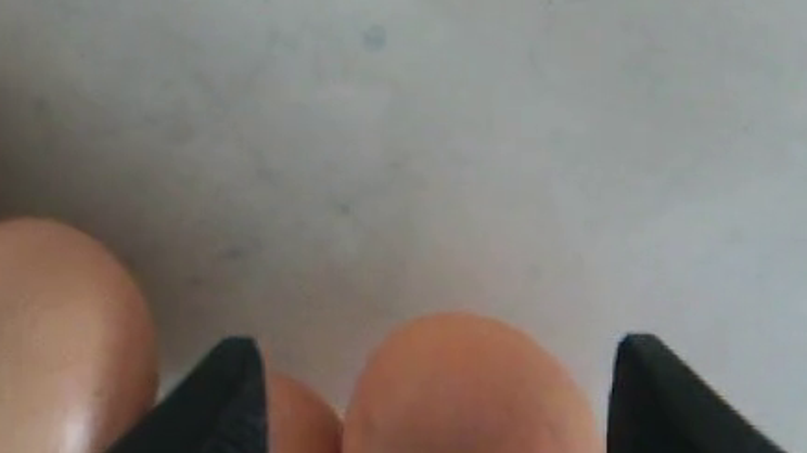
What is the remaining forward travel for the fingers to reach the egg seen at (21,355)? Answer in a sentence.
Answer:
Projected onto the approach axis, the distance from the fingertips to the egg seen at (21,355) comes to 22 millimeters.
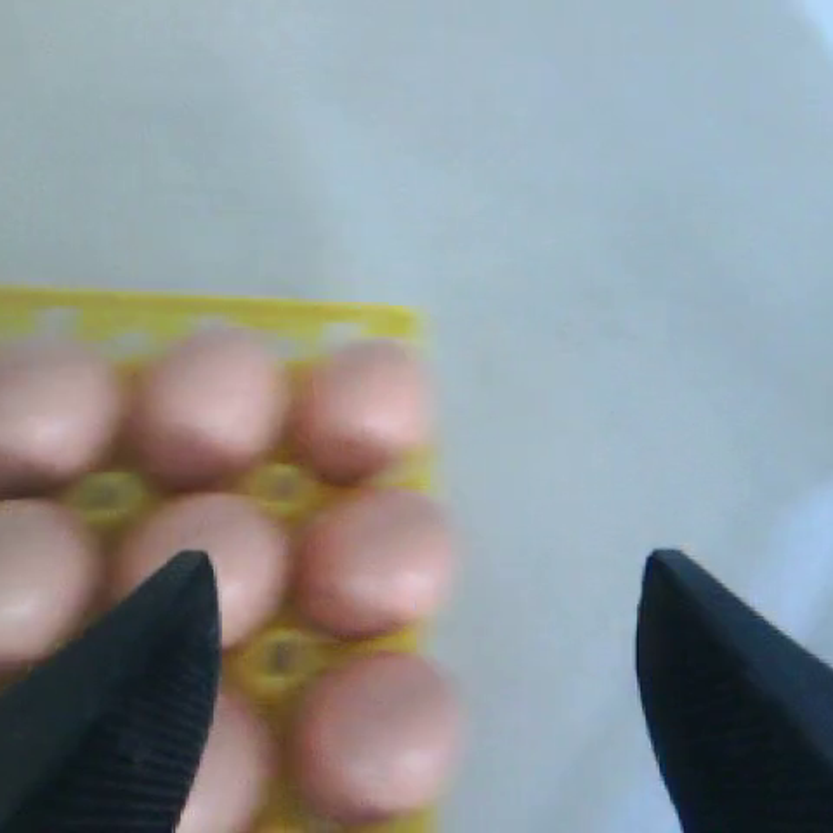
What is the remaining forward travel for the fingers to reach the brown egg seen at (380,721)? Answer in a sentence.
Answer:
Projected onto the approach axis, the distance from the fingertips to the brown egg seen at (380,721) comes to 69 millimeters.
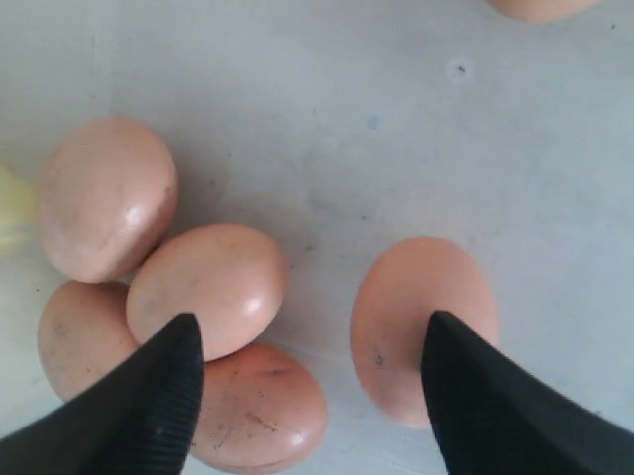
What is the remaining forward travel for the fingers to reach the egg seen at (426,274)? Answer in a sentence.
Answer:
Projected onto the approach axis, the distance from the fingertips to the egg seen at (426,274) comes to 15 millimeters.
